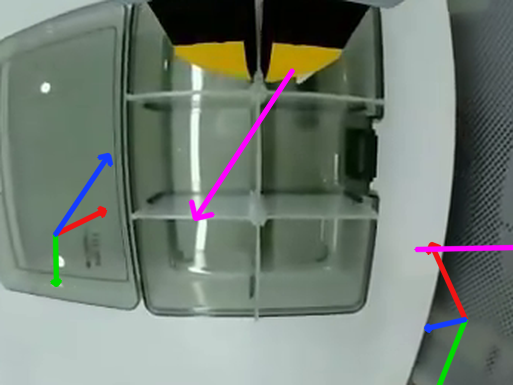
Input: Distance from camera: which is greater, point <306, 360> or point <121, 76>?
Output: point <306, 360>
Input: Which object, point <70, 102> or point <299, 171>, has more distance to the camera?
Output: point <299, 171>
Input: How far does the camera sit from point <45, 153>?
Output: roughly 5.8 inches
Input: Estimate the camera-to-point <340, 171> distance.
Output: roughly 7.1 inches
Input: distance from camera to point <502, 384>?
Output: roughly 5.8 inches
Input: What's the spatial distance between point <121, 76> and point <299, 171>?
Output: roughly 4.3 inches
